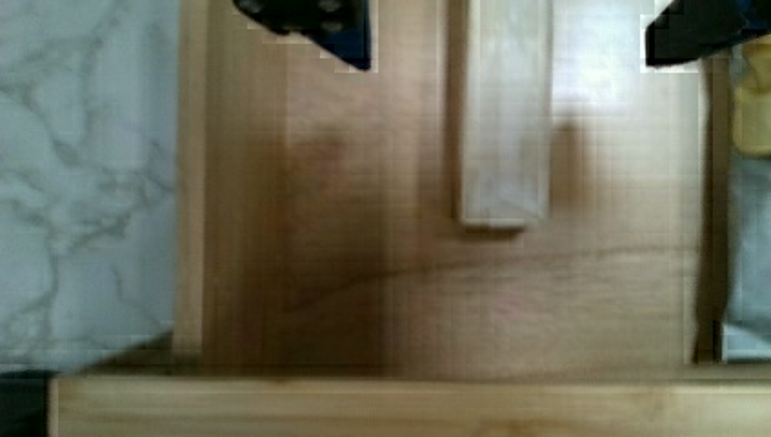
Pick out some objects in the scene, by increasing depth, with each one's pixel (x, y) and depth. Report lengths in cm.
1. light wooden block: [504, 126]; 20.2 cm
2. wooden drawer: [320, 233]; 23.6 cm

